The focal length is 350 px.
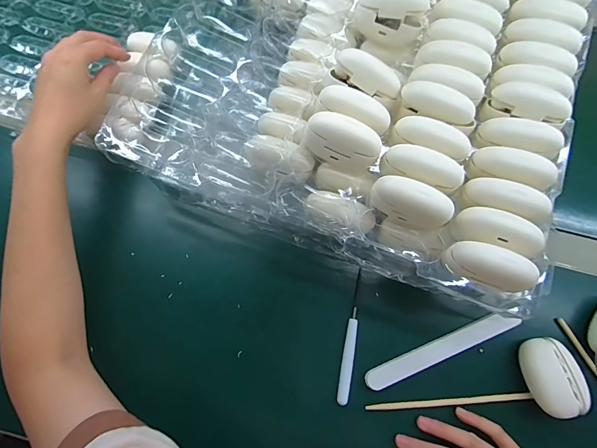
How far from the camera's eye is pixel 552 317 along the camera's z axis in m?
0.390

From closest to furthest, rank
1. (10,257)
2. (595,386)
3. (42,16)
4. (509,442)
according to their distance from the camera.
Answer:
1. (10,257)
2. (509,442)
3. (595,386)
4. (42,16)

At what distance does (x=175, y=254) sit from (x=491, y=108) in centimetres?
34.9

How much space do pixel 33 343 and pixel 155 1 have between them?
0.435 metres

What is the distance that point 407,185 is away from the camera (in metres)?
0.293

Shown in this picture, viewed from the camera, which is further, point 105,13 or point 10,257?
point 105,13

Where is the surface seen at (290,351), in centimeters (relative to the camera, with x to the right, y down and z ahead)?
(-0.9, 13.0, 35.7)

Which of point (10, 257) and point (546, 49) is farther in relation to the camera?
point (546, 49)

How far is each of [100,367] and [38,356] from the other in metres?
0.054

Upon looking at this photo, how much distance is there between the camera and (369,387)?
349mm

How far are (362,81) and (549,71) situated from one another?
0.171 meters

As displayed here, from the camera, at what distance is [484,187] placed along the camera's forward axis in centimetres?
30.9

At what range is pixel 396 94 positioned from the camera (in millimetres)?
331

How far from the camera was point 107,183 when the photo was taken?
436 mm

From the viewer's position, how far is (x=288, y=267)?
1.238 ft

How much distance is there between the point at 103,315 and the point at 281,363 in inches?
7.16

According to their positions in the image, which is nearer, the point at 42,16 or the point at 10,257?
the point at 10,257

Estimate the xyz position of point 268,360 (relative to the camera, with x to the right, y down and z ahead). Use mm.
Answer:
(-32, 139, 353)

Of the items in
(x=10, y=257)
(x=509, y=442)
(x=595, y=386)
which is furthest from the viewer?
(x=595, y=386)

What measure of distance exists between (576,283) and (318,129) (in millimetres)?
335

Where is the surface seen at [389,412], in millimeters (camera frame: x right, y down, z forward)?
(88, 184, 348)

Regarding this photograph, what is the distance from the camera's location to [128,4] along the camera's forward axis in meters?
0.452

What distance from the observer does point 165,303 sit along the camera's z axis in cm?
35.4
